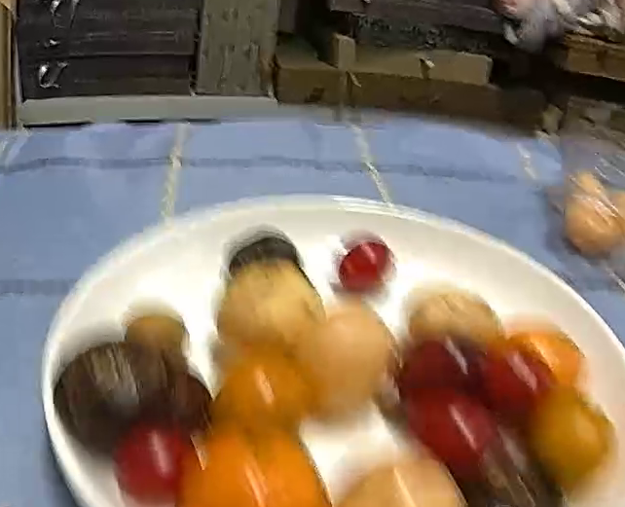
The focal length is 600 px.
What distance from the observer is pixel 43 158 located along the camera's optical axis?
45.7 centimetres

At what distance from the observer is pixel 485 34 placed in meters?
1.252

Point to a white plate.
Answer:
(623,360)

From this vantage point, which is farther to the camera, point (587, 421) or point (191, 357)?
point (191, 357)

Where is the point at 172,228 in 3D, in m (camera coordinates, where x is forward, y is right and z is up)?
(0.309, -0.073, 0.014)

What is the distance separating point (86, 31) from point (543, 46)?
98.0 cm

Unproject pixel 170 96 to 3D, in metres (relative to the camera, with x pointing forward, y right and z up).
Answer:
(1.257, -0.300, 0.349)

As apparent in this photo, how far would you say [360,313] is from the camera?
24.0 centimetres

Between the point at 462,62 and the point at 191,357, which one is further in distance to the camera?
the point at 462,62

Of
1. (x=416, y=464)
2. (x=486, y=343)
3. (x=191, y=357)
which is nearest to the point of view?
(x=416, y=464)

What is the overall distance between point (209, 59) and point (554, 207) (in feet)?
3.149

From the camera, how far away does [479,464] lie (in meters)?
0.194

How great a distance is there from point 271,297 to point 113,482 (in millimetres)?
103

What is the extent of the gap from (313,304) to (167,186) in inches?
8.69

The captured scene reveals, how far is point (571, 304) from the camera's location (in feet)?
0.961

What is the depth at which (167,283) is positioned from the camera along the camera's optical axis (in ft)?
0.962

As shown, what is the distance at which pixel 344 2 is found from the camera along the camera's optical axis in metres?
1.196

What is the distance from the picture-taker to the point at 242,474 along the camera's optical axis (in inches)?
6.63
